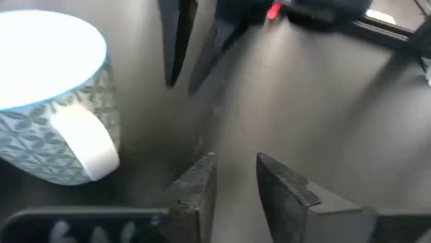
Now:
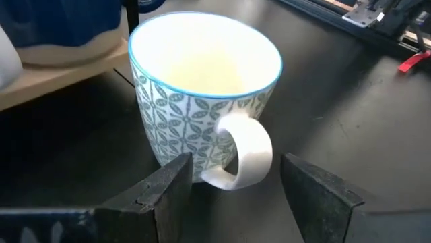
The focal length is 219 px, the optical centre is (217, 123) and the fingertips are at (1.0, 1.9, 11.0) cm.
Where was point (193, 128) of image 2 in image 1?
[30, 138]
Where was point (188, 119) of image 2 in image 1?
[15, 132]
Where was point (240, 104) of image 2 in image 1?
[63, 103]
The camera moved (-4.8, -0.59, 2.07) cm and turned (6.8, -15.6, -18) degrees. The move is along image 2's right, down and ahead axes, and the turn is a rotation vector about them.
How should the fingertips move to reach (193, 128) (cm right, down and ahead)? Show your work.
In image 1: (30, 138)
Lens distortion: small
Corrected for the turn = (30, 138) rotated by (-6.8, 15.6, 18) degrees = (115, 118)
Disparity in x = 115 − 193 = -78 px
Pixels from centre = 115 − 217 = -102 px
Depth = (focal length × move right − pixels from centre × move ahead) / disparity = (219 × (-4.8) − (-102) × 2.07) / (-78) = (-1051.2 − (-211.14)) / (-78) = -840.06 / (-78) = 10.8 cm
Right of the camera = (x − centre x) × depth / focal length = (193 − 217) × 10.8 / 219 = -1.2 cm
Down from the camera = (y − centre y) × depth / focal length = (128 − 123) × 10.8 / 219 = 0.2 cm
From the fingertips = (right, down, depth) − fingertips = (-1.2, 0.2, 10.8) − (1.0, 1.9, 11.0) = (-2.2, -1.7, -0.2) cm
Is that point where the fingertips would close? maybe
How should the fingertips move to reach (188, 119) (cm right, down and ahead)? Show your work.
In image 1: (15, 132)
Lens distortion: small
Corrected for the turn = (15, 132) rotated by (-6.8, 15.6, 18) degrees = (107, 110)
Disparity in x = 107 − 188 = -81 px
Pixels from centre = 107 − 217 = -110 px
Depth = (focal length × move right − pixels from centre × move ahead) / disparity = (219 × (-4.8) − (-110) × 2.07) / (-81) = (-1051.2 − (-227.7)) / (-81) = -823.5 / (-81) = 10.2 cm
Right of the camera = (x − centre x) × depth / focal length = (188 − 217) × 10.2 / 219 = -1.4 cm
Down from the camera = (y − centre y) × depth / focal length = (119 − 123) × 10.2 / 219 = -0.2 cm
From the fingertips = (right, down, depth) − fingertips = (-1.4, -0.2, 10.2) − (1.0, 1.9, 11.0) = (-2.4, -2.1, -0.8) cm
Is that point where the fingertips would close? no
